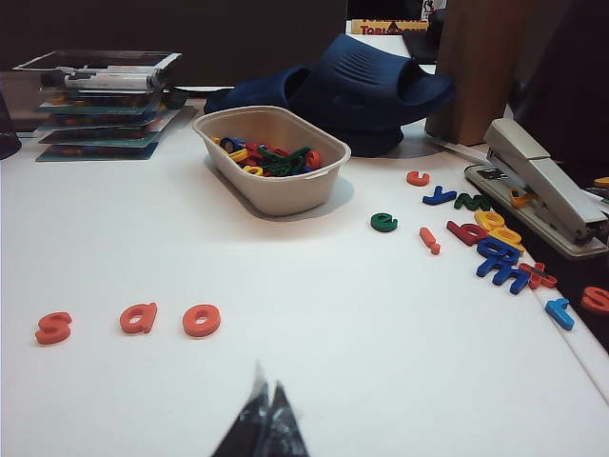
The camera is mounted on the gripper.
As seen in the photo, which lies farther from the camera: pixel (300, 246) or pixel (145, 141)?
Looks like pixel (145, 141).

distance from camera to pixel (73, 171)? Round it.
Depth: 0.48 m.

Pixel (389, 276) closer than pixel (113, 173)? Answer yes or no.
yes

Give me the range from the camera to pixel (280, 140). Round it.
Roughly 0.51 m.

